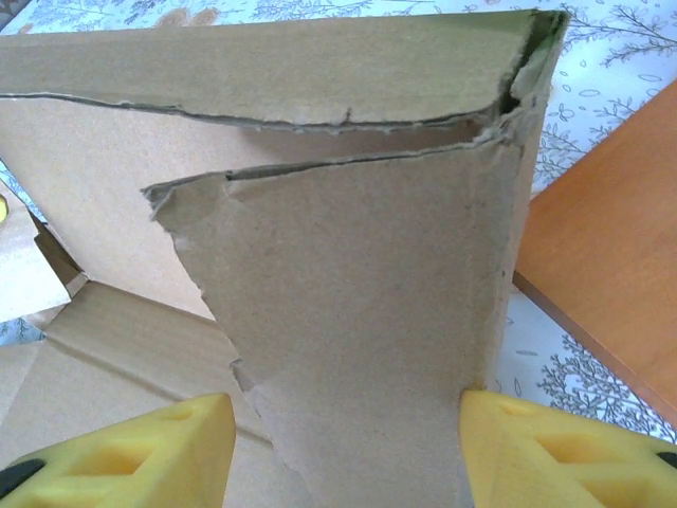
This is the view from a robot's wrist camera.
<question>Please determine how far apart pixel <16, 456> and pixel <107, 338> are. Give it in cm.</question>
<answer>8.2 centimetres</answer>
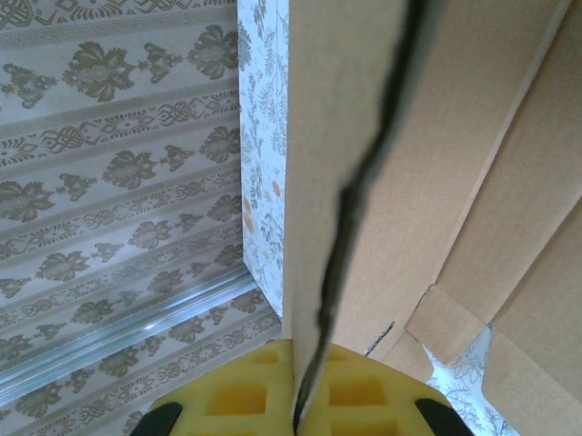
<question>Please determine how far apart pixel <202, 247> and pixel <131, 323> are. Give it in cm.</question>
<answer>20.7 centimetres</answer>
